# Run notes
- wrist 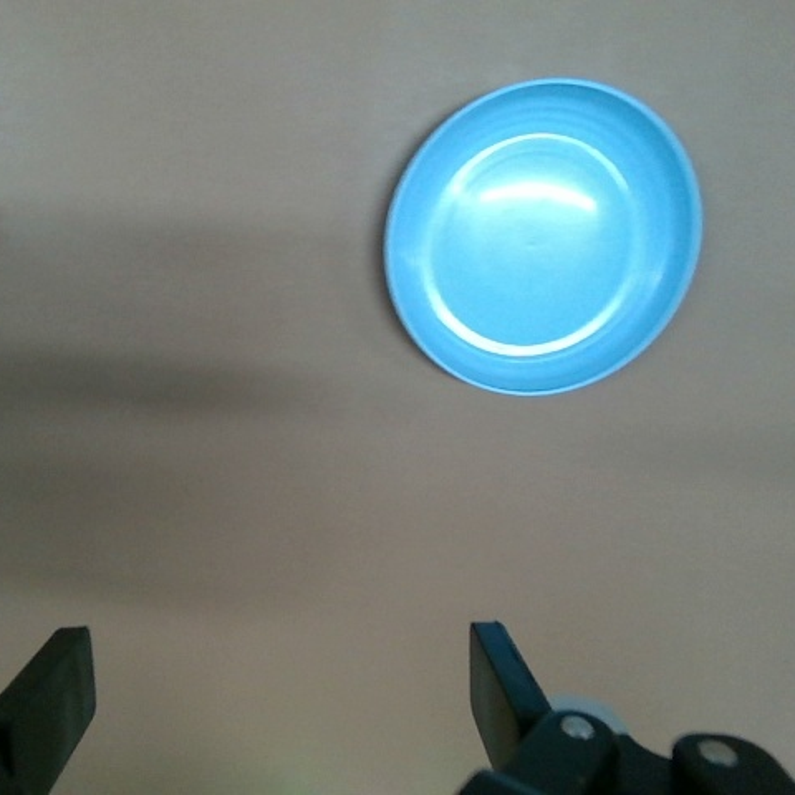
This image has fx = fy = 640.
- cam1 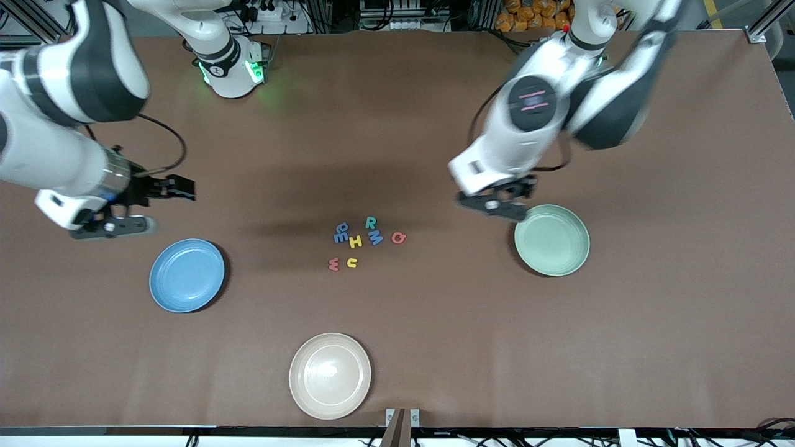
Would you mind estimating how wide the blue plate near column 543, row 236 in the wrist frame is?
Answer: About 7.8 inches.
